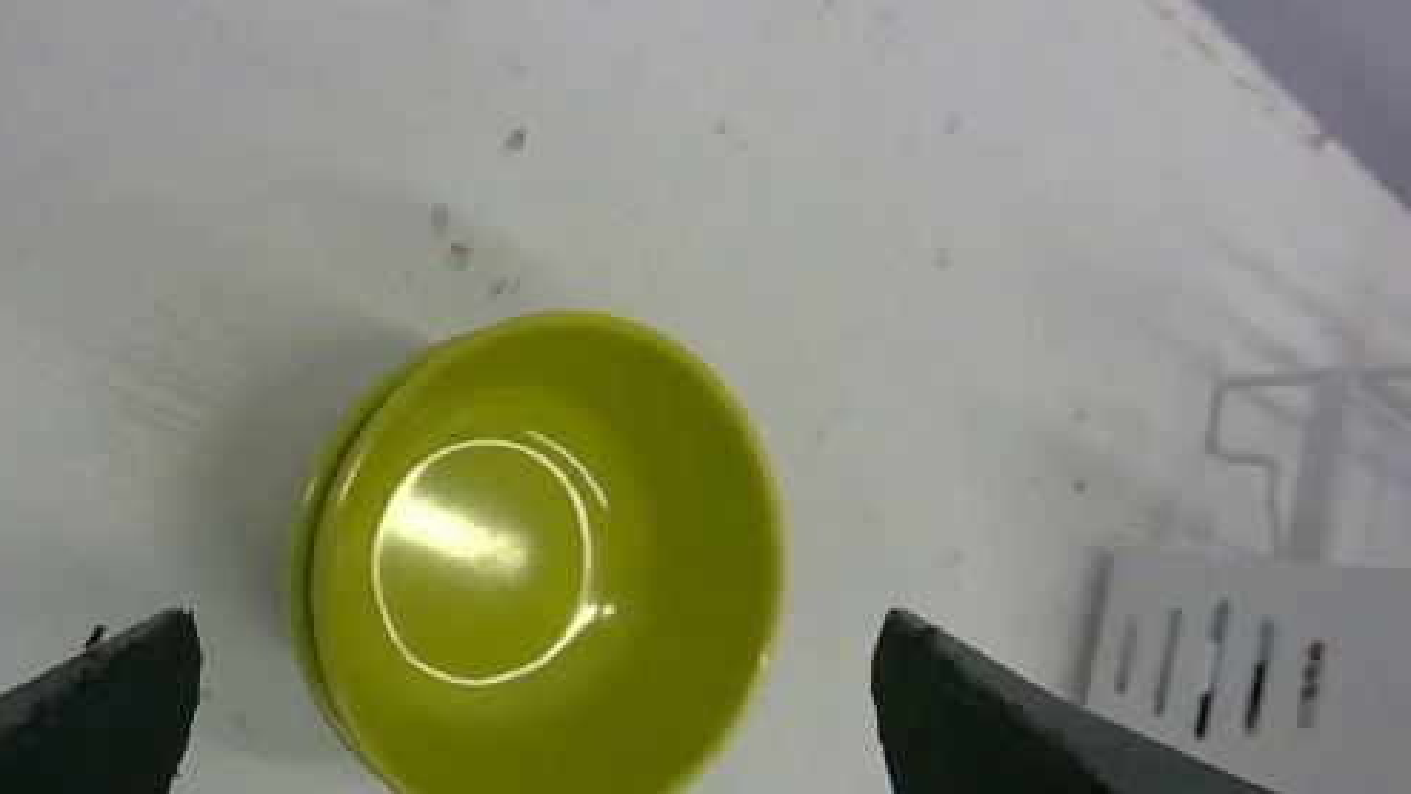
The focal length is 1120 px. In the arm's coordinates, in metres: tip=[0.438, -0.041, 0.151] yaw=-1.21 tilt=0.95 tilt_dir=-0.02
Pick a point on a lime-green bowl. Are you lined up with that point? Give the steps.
Lime-green bowl: at (549, 526)
Going straight down, the gripper lands at: (272, 613)
Gap right in the image ≈ 0.064 m
Gap up in the image ≈ 0.022 m
Image right, in the arm's axes = (cos(yaw), sin(yaw)) = (cos(-1.21), sin(-1.21)) = (0.353, -0.936)
Image up, in the arm's axes = (-sin(yaw), cos(yaw)) = (0.936, 0.353)
Move = gap right × image right + gap up × image up = 0.064 × (0.353, -0.936) + 0.022 × (0.936, 0.353) = (0.043, -0.052) m
Goal = tip + move = (0.438, -0.041) + (0.043, -0.052) = (0.481, -0.093) m
Distance to move = √(0.043² + (-0.052)²) = 0.067 m
Lined up (within 0.02 m)? 0.067 ≥ 0.02, so no
